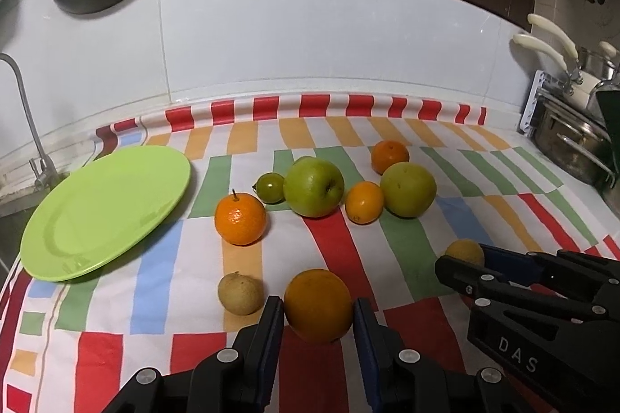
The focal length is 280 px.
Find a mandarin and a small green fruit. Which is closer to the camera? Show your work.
Mandarin: at (240, 220), depth ≈ 19.2 cm
Small green fruit: at (271, 187), depth ≈ 23.4 cm
Comparison: 19.2 < 23.4
Closer: mandarin
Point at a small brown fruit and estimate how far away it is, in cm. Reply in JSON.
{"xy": [240, 293], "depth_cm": 15.4}
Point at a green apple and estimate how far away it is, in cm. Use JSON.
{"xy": [314, 187], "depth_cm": 20.8}
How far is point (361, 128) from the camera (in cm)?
38.5
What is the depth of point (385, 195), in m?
0.228
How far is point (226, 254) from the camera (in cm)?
20.1
